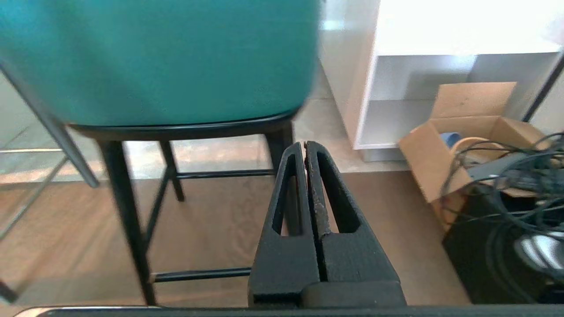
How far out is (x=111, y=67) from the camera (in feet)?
0.915

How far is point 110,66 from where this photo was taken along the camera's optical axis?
0.278 meters

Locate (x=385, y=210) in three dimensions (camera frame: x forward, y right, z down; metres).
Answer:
(0.951, 0.338, 0.170)

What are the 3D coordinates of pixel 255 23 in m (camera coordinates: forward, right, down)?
(0.265, -0.028, -0.129)

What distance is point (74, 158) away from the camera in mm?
938

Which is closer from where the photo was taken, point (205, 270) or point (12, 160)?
point (205, 270)

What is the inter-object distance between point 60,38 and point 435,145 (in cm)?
89.6

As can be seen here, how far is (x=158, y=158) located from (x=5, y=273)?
55.9 cm

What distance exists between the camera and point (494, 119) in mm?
936

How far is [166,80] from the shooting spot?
29.5 cm

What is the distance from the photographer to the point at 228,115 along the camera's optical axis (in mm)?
342

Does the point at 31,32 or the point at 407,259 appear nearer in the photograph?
the point at 31,32

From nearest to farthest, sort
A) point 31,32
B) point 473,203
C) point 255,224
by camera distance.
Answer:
point 31,32 → point 473,203 → point 255,224

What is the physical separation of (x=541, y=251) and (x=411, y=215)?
0.437 m

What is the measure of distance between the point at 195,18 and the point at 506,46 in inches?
36.05

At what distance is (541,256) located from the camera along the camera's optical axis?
494 millimetres

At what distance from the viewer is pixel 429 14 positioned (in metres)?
1.018

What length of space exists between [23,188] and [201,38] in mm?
1194

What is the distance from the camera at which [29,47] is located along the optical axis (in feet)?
0.853

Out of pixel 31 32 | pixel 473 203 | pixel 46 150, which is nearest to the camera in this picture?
pixel 31 32

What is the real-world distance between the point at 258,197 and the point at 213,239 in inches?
8.20

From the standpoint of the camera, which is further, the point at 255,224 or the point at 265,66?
the point at 255,224

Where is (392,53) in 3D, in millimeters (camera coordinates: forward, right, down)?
(802, 305, -303)
